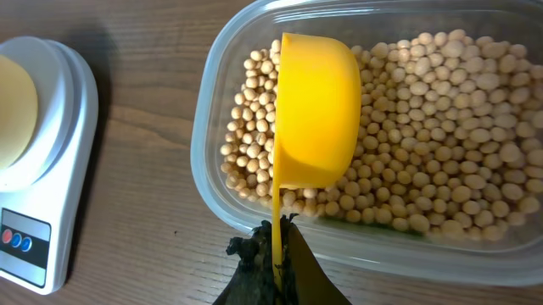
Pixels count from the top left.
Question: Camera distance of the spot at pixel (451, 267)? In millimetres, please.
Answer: 94 millimetres

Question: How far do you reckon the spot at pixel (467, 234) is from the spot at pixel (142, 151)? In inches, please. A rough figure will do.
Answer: 9 inches

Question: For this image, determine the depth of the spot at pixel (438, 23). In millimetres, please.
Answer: 123 millimetres

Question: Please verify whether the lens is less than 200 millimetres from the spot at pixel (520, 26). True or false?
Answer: true

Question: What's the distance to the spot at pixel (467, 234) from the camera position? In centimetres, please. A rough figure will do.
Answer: 11 centimetres

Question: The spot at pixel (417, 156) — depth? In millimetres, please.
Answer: 128 millimetres

